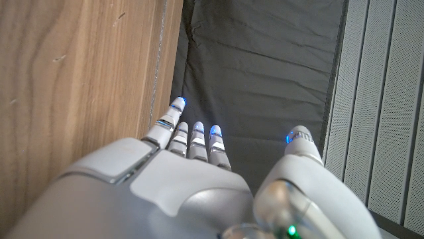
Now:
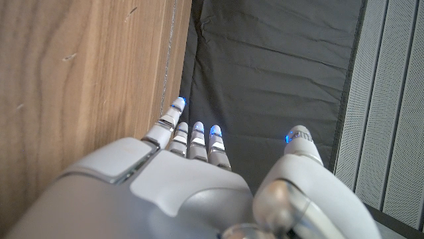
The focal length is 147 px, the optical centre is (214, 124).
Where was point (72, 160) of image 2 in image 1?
[61, 154]
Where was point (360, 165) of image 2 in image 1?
[346, 164]
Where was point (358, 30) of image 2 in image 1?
[340, 37]
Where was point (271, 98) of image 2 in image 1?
[260, 100]
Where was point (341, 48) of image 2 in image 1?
[325, 53]
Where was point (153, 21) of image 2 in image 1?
[142, 25]
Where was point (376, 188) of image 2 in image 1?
[361, 186]
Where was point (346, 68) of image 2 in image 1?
[329, 72]
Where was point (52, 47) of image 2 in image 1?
[43, 49]
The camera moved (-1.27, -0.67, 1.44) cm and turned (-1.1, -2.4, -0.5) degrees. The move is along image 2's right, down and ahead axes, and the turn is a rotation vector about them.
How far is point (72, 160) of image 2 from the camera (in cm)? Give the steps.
In image 1: (61, 154)
Lens distortion: small
Corrected for the turn = (61, 154) rotated by (1.1, 2.4, 0.5) degrees = (74, 149)
Shift in y = 149 - 160 = -11 px
Pixels from centre = 149 - 124 = 25 px
Depth = (focal length * move down - pixels from centre * move ahead) / shift = (147 * (-0.67) - 25 * 1.44) / (-11) = (-98.49 - 36) / (-11) = -134.49 / (-11) = 12.2 cm
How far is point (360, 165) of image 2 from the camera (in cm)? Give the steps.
In image 1: (346, 164)
Lens distortion: small
Corrected for the turn = (346, 164) rotated by (1.1, 2.4, 0.5) degrees = (356, 164)
Shift in x = 356 - 360 = -4 px, too small to triangulate
Estimated depth: about 123.3 cm
